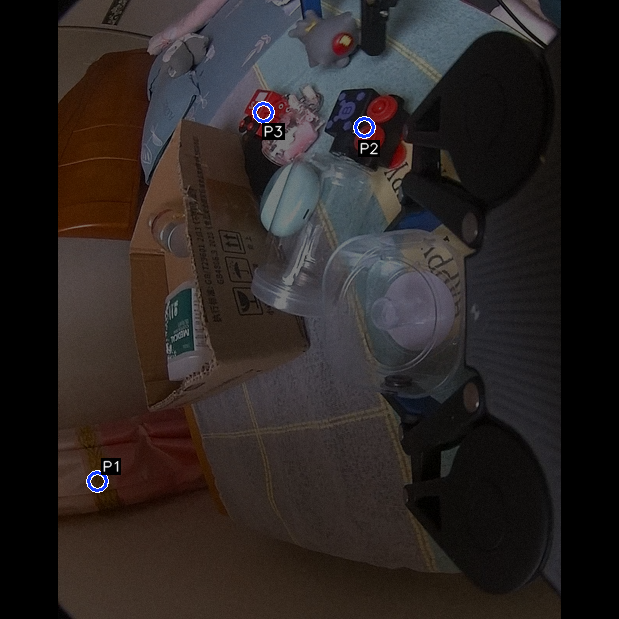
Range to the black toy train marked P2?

approximately 14 centimetres

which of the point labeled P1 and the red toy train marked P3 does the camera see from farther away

the point labeled P1

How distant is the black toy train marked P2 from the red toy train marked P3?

approximately 13 centimetres

